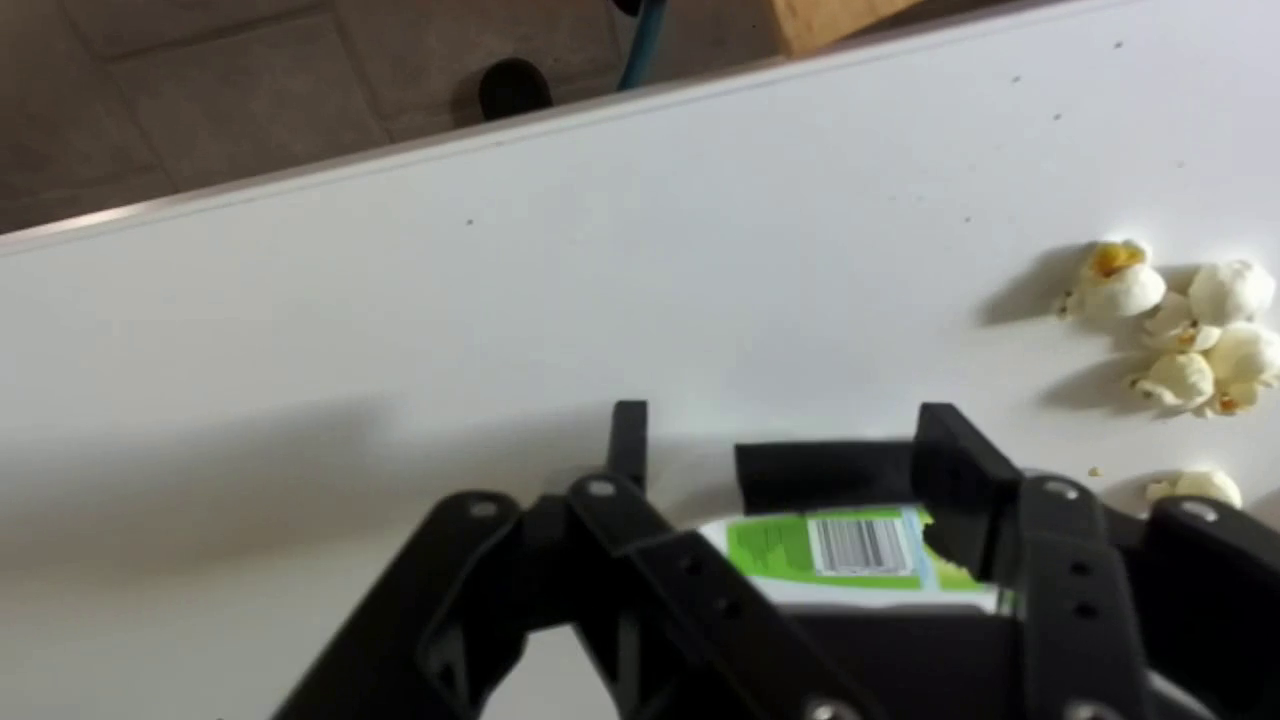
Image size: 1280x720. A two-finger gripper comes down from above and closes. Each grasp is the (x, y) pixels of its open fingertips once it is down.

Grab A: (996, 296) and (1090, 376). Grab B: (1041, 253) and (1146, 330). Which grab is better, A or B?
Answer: B

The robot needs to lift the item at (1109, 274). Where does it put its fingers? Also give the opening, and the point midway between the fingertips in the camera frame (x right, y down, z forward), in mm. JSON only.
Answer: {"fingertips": [[1045, 210], [1169, 342]], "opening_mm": 54, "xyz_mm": [114, -20, 179]}

